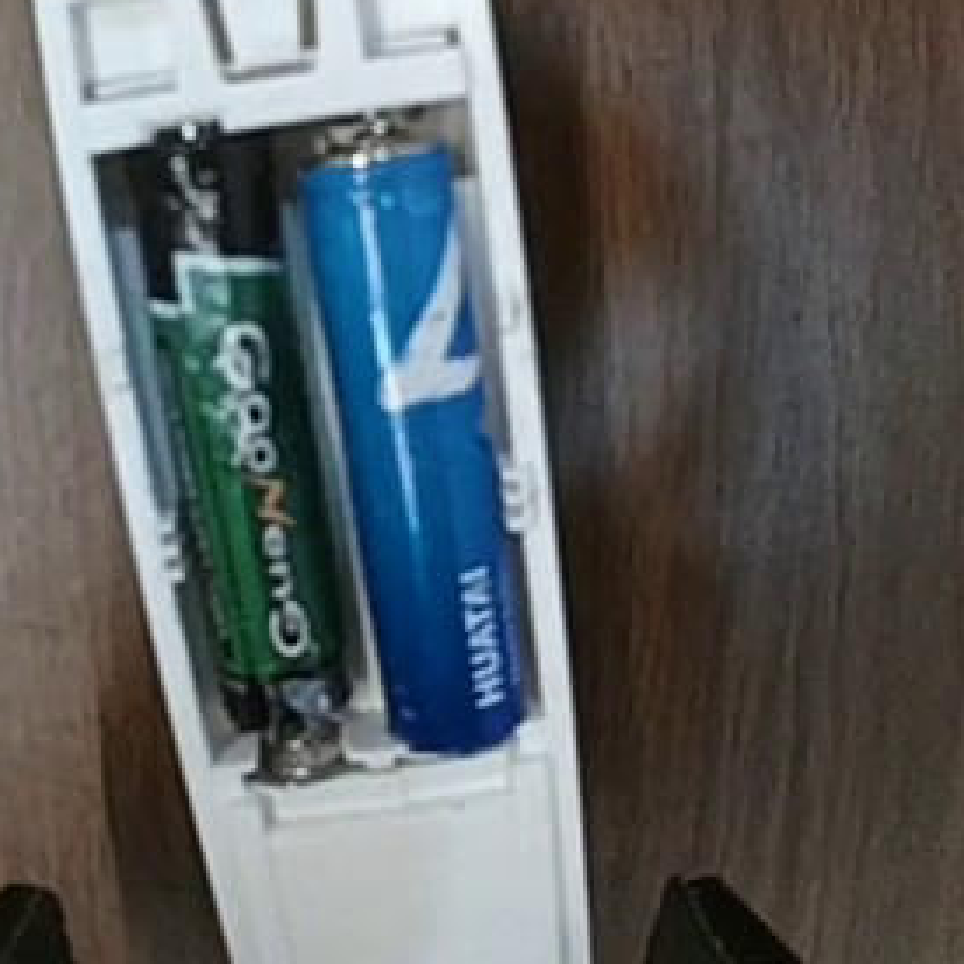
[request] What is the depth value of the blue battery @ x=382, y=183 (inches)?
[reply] 2.9
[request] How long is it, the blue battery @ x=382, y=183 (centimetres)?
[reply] 4.4
